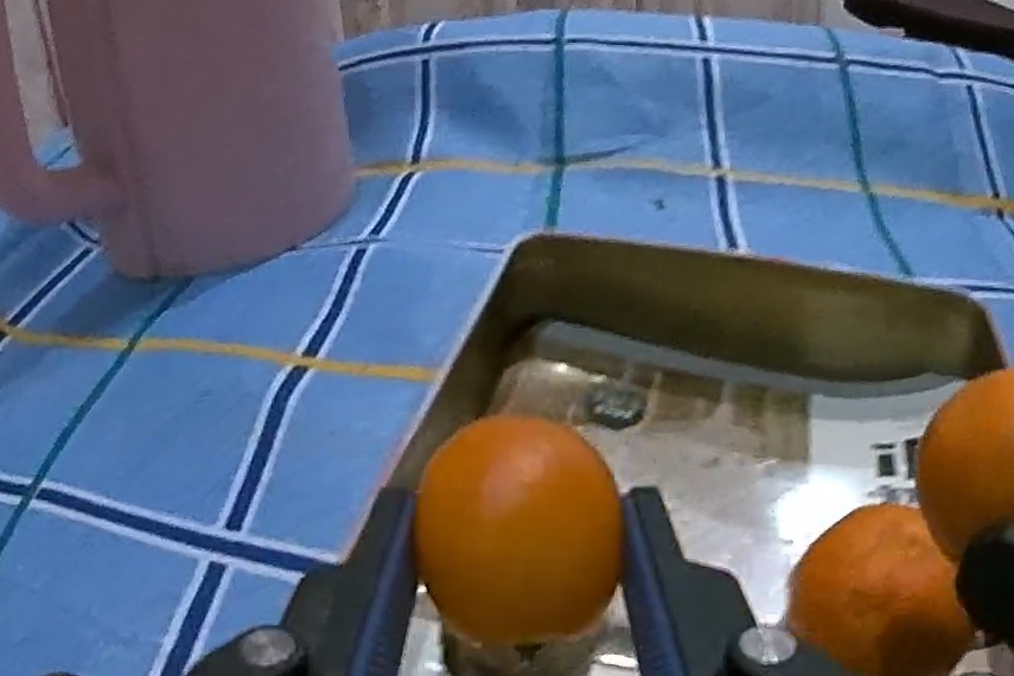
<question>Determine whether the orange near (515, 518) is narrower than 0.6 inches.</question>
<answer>No.</answer>
